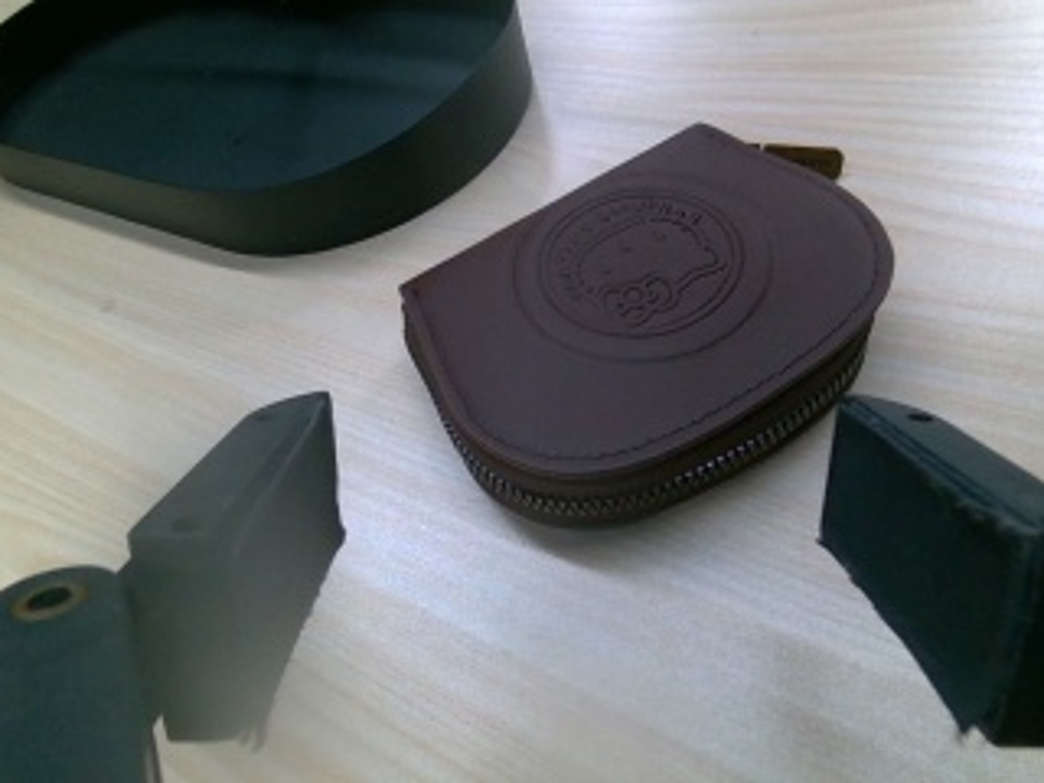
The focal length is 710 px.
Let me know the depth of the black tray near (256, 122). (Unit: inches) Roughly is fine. 12 inches.
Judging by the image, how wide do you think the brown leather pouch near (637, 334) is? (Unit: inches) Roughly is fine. 4 inches.
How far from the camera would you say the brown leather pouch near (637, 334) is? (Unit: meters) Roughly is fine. 0.15 meters.
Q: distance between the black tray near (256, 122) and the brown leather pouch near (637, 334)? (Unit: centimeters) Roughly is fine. 22 centimeters.
